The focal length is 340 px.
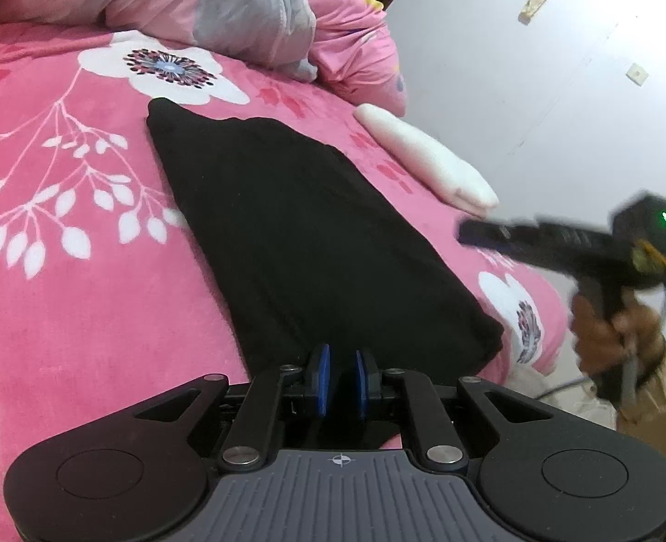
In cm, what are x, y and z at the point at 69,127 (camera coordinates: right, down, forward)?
(-18.9, -10.3, 17.7)

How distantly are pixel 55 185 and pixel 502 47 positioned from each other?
175.2cm

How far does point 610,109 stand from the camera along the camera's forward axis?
936mm

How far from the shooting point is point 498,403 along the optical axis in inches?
3.12

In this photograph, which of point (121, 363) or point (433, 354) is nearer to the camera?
point (121, 363)

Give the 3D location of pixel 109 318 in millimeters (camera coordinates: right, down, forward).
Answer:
(-90, 19, 116)

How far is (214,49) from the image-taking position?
0.471 metres

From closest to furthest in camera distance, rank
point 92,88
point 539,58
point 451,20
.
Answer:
point 92,88 → point 539,58 → point 451,20

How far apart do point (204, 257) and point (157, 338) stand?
0.185 feet

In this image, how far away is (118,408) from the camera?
0.313ft

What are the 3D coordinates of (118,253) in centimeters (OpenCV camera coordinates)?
(-10.1, -0.9, 14.0)

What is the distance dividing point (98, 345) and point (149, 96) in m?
0.281

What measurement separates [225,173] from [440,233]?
296mm

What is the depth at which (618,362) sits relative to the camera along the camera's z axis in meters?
0.202

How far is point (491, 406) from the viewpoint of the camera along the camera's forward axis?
0.243 ft

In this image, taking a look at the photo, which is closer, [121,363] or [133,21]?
[121,363]

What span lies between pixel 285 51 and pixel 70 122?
482mm

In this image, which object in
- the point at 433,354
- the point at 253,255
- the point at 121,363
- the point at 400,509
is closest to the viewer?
the point at 400,509

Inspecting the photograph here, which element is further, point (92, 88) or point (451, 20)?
point (451, 20)

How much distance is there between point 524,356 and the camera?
1.230 feet

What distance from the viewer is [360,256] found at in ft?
0.744

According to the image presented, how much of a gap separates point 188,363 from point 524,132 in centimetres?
153.1

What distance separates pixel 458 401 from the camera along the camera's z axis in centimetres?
8.7
